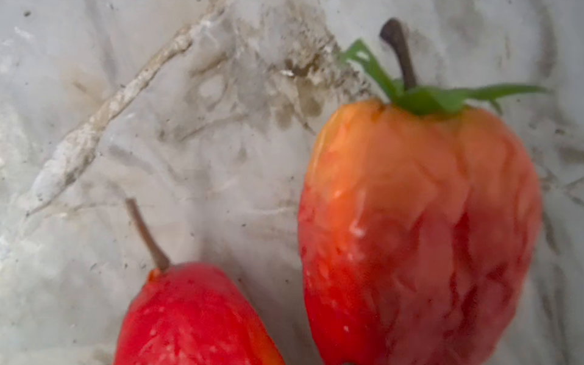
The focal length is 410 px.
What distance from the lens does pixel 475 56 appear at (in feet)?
0.468

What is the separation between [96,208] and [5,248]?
1.06 inches

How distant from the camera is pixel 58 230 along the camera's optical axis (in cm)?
10.9

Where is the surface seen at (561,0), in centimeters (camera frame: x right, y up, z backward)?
(8.9, 5.8, -15.2)

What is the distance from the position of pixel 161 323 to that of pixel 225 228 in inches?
1.53

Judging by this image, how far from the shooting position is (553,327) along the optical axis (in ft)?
0.460

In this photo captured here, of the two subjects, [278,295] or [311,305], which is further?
[278,295]

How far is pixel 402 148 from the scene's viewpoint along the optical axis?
0.086 m

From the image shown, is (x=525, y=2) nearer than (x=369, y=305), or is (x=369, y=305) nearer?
(x=369, y=305)

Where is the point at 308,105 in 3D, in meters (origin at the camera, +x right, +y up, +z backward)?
(0.004, 0.023, -0.129)

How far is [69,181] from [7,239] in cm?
2.3

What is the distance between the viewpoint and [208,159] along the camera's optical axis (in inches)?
4.73

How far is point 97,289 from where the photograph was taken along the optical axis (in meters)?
0.110

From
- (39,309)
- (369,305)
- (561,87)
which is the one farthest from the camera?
(561,87)

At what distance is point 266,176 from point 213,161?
0.017 meters

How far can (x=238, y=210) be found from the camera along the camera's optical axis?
121 mm

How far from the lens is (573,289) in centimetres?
14.3

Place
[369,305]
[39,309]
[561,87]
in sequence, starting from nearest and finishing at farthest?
[369,305], [39,309], [561,87]

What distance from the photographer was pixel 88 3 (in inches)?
4.54

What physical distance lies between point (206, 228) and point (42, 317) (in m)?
0.051

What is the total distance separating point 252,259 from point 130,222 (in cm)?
3.7

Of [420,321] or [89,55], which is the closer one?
[420,321]

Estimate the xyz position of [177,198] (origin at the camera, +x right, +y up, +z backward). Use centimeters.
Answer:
(-3.4, -0.4, -11.7)
